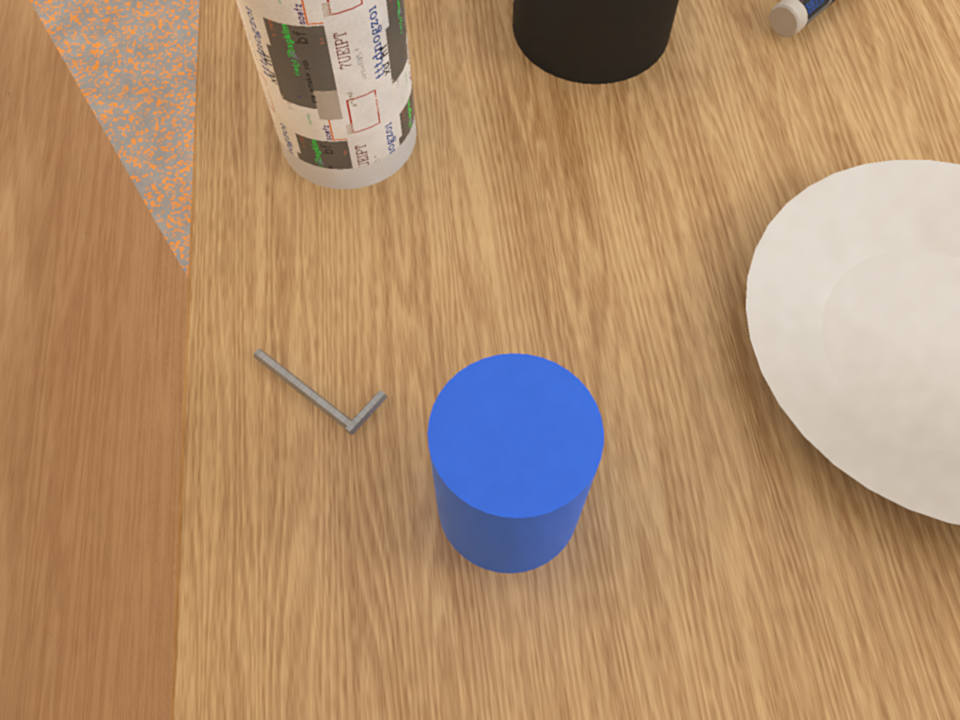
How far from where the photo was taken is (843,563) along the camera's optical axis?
336mm

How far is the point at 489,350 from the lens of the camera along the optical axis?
37.6cm

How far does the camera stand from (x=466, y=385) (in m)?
0.285

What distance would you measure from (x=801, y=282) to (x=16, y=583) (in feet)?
1.363

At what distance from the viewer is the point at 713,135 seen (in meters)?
0.430

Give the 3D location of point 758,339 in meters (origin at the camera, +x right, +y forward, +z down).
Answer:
(0.114, 0.355, -0.008)

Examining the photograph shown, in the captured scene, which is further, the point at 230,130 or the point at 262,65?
the point at 230,130

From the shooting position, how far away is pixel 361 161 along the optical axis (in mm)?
399

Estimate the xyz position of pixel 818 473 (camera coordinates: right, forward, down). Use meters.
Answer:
(0.137, 0.352, 0.046)

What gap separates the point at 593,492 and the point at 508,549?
2.39 inches

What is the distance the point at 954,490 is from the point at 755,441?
0.246 ft

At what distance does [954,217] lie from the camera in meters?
0.394

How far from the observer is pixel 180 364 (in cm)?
77.8

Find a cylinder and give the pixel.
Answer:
(513,459)

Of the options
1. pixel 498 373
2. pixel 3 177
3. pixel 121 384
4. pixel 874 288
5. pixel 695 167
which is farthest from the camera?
pixel 121 384

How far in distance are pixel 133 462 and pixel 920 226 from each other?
0.532 metres

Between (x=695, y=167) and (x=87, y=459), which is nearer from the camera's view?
(x=695, y=167)

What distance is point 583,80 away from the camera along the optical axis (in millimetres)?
442
